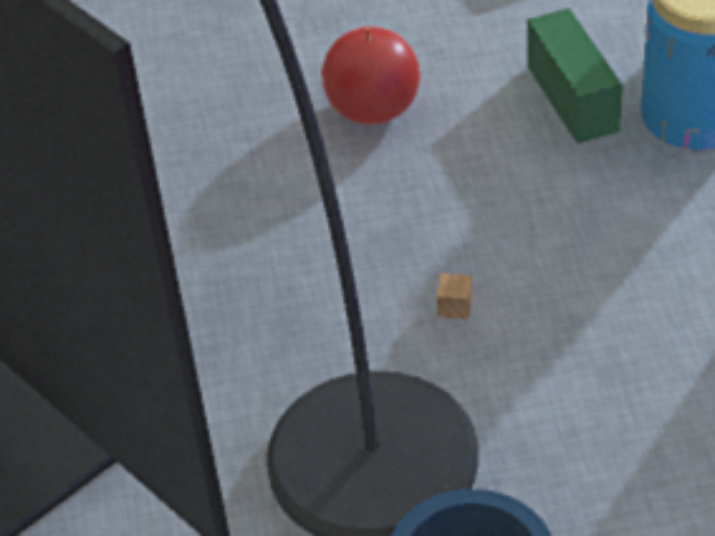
(1) Guess how far the point at column 99, row 145 is from the lens. (Unit: metres)
Solution: 0.776 m
(2) What depth would a depth sensor at the camera report for the jar @ column 701, row 51? (Unit: metres)
Solution: 1.234 m
(3) What distance is there between the point at column 99, row 145 and the point at column 375, row 322? (Unit: metres)
Solution: 0.465 m
(4) At what distance from the camera does the point at column 438, row 420 appear? (Unit: metres)
Solution: 1.134 m
(5) Can you tell me which is farther away, the point at column 193, row 3 or the point at column 279, row 461?
Solution: the point at column 193, row 3
(6) I want to know how far the point at column 352, row 484 is from the camera. (Unit: metres)
Solution: 1.106 m
